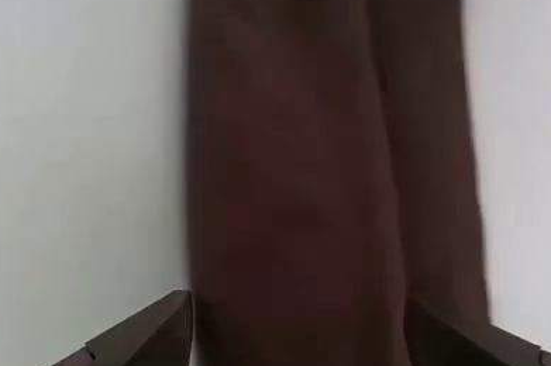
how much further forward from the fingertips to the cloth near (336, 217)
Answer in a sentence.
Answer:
The cloth near (336, 217) lies ahead of the gripper tips, along the gripper axis, by 3.1cm.
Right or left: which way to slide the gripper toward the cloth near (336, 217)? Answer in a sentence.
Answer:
Relative to the gripper, the cloth near (336, 217) is on the right.
